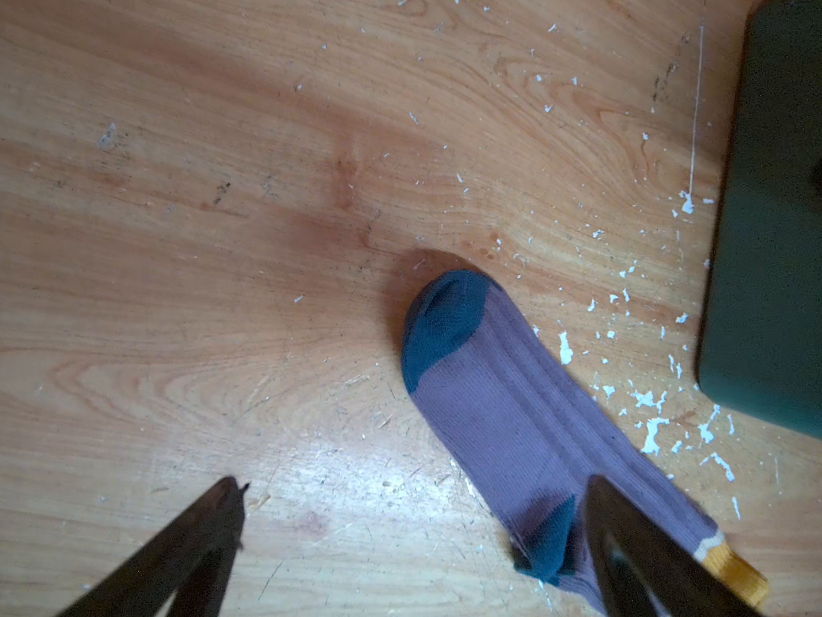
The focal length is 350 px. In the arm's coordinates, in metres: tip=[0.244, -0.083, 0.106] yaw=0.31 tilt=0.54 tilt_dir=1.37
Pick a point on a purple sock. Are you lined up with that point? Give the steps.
Purple sock: pixel (522, 428)
Where the gripper would land: (354, 398)
Gap right in the picture ≈ 0.099 m
Gap up in the picture ≈ -0.023 m
Picture right, in the arm's axes = (cos(yaw), sin(yaw)) = (cos(0.31), sin(0.31)) = (0.952, 0.305)
Picture up, in the arm's axes = (-sin(yaw), cos(yaw)) = (-0.305, 0.952)
Move = gap right × picture right + gap up × picture up = 0.099 × (0.952, 0.305) + (-0.023) × (-0.305, 0.952) = (0.101, 0.008) m
Target = tip + move = (0.244, -0.083) + (0.101, 0.008) = (0.345, -0.075) m
Distance to move = √(0.101² + 0.008²) = 0.101 m
Lined up (within 0.02 m)? 0.101 ≥ 0.02, so no
